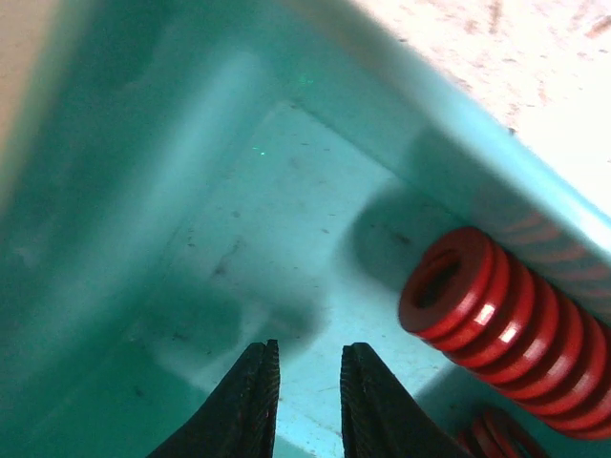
How far away does point column 244, row 142 sit from the point where this was shot?
A. 4.9 cm B. 2.5 cm C. 9.7 cm D. 1.3 cm
Answer: C
i need the depth for point column 77, row 63
A. 6.3 cm B. 9.3 cm
Answer: B
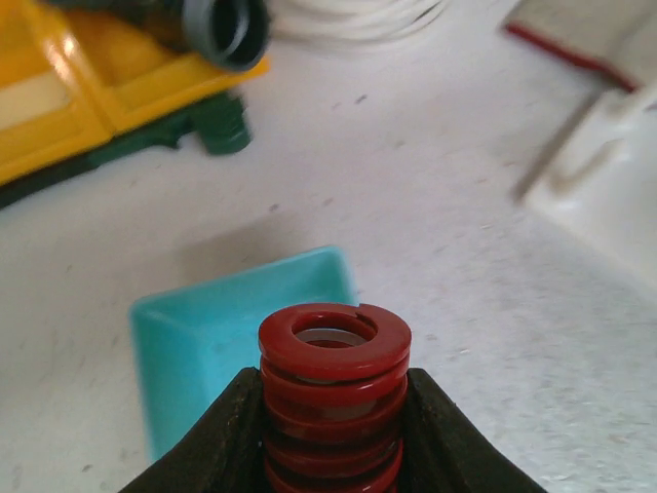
How far away does point column 232, row 451 sit from the point where this was shot?
A. 3.2 cm B. 9.4 cm C. 4.5 cm D. 6.5 cm
Answer: D
i need the depth for point column 338, row 414
A. 25.7 cm B. 7.7 cm C. 14.1 cm
Answer: B
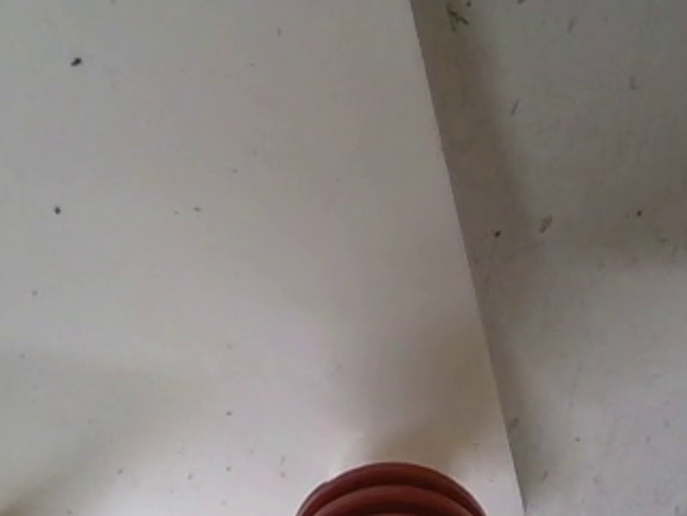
How far away does point column 514, row 155 sit from the point where this was shot?
A. 62.6 cm B. 15.0 cm C. 30.7 cm
Answer: B
i need the depth for point column 514, row 268
A. 9.7 cm B. 15.2 cm
Answer: B
